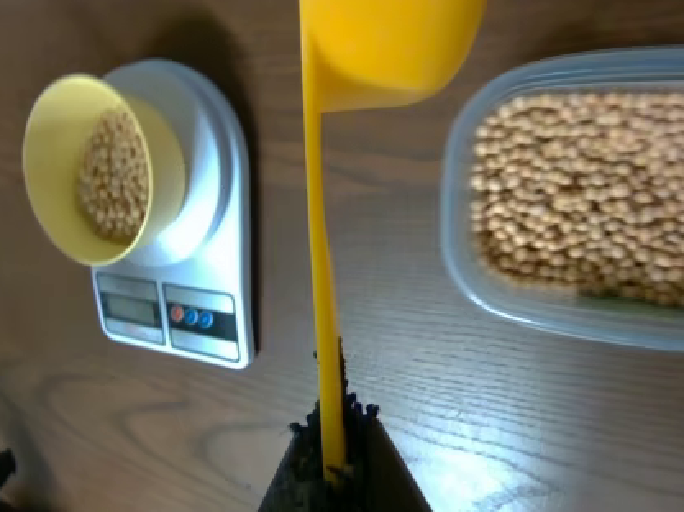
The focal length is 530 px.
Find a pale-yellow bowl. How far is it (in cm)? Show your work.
Position in the image: (79, 97)
Edges: (33, 105), (158, 230)
Size in the image = sqrt((158 - 33)^2 + (230 - 105)^2) = 177 px
Actual size ≈ 12.0 cm
Depth = focal length * actual size / size in the image = 530 * 12.0 / 177 = 35.9 cm
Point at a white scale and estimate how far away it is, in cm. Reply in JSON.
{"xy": [174, 288], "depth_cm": 40.6}
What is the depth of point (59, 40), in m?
0.441
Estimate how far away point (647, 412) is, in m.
0.296
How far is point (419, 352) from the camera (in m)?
0.350
